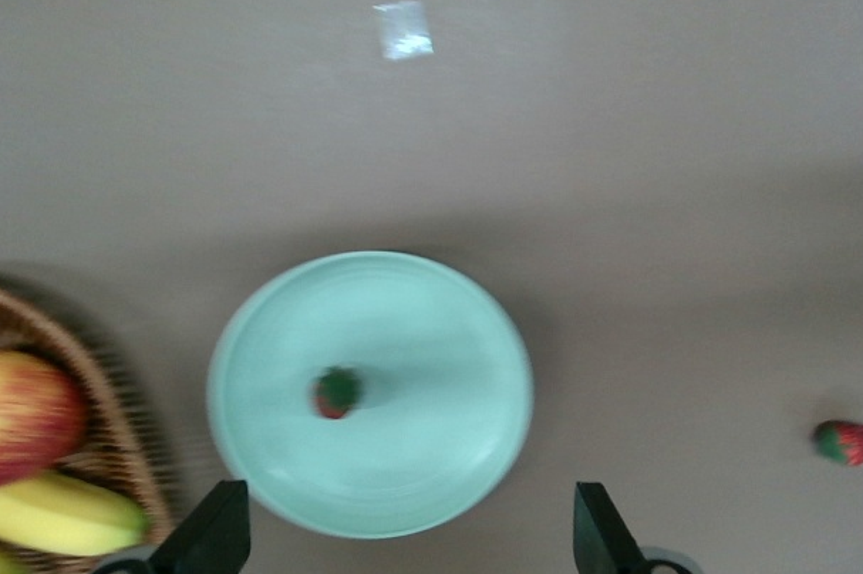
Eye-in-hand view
> Please report the left/right offset of the small pale scrap from the gripper. In mm, please. Number only. Positive means right.
-15
> Is the apple less than 400 mm away from the gripper tips or not? True or false?
true
> In a straight line, how far is the plate located at [432, 436] from the fingertips, in mm? Number only.
215
> What's the forward offset of the basket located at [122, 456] from the fingertips along the tool axis, in mm? Number only.
177
> How far is the small pale scrap in front of your fingers, counting only the direction they point, in mm? Number only.
170
